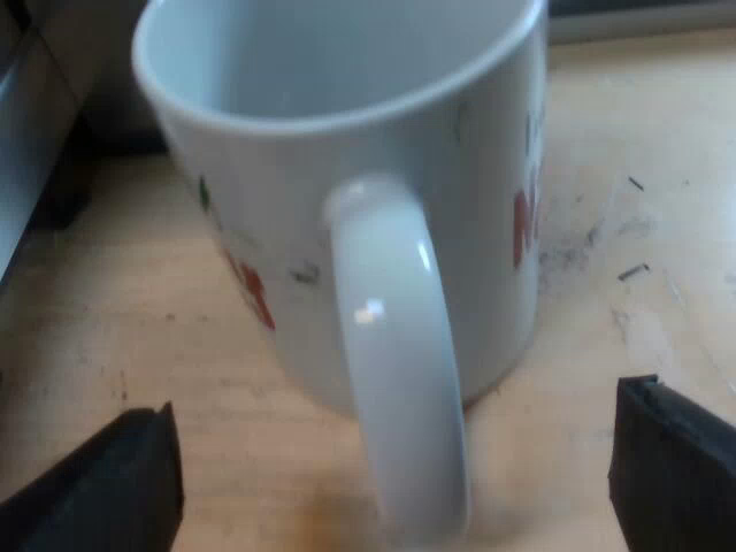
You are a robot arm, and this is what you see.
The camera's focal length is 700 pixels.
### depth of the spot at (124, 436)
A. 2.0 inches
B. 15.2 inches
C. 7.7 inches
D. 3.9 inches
D.

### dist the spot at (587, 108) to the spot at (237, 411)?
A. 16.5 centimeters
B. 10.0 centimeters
A.

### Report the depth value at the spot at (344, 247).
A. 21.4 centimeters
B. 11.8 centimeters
B.

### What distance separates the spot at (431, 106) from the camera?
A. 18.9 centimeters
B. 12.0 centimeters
B.

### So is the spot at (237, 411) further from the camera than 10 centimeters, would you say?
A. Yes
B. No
A.

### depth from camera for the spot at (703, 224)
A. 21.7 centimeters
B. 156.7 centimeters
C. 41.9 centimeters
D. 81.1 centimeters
A.

